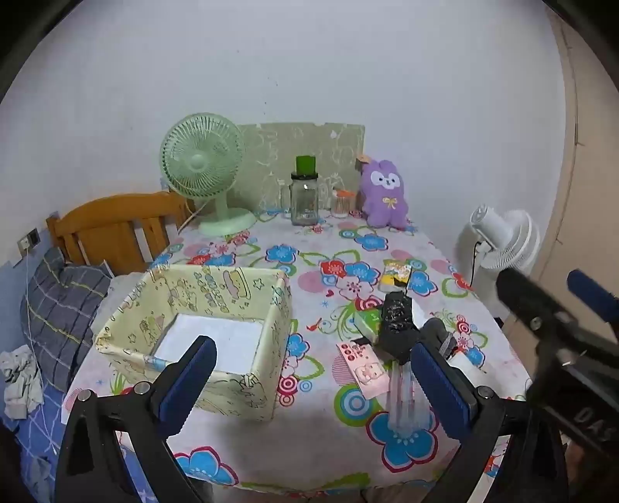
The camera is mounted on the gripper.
Operator: Which one is closer to the lens, the spot at column 391, row 135 or the spot at column 183, row 194, in this image?
Robot: The spot at column 183, row 194
Operator: What's the camera's distance to the spot at column 284, row 141? No need to be exact.
Robot: Approximately 64 centimeters
Operator: How far from the spot at column 240, row 349 is the spot at column 183, row 194? No need to be exact.
Robot: Approximately 42 centimeters
Operator: Need depth of the spot at column 240, row 349 from the camera. No need to be exact.
Robot: Approximately 29 centimeters
Operator: distance camera the spot at column 247, row 394
No need to be exact.
Robot: Approximately 17 centimeters
